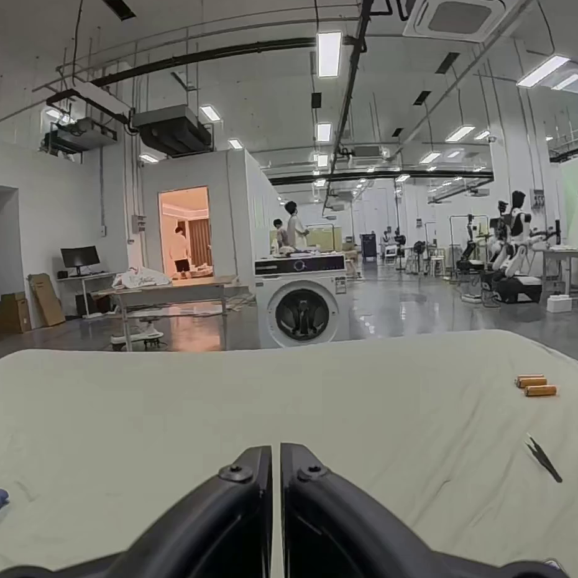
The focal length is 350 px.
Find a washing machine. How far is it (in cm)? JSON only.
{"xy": [301, 289], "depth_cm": 230.3}
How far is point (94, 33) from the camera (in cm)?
477.8
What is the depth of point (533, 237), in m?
4.05
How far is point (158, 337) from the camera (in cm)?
351.5
